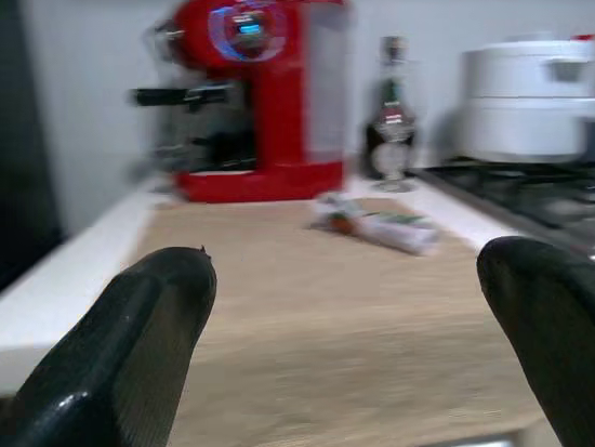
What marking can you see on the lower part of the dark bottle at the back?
A pale, rounded patch
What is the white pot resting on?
The white pot is on the gas hob.
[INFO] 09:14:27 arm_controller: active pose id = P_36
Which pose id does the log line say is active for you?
P_36
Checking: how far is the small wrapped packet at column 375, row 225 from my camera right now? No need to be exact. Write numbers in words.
Four hundred millimetres
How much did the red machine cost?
I can't tell its price from a photo.
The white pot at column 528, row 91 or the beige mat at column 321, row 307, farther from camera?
The white pot
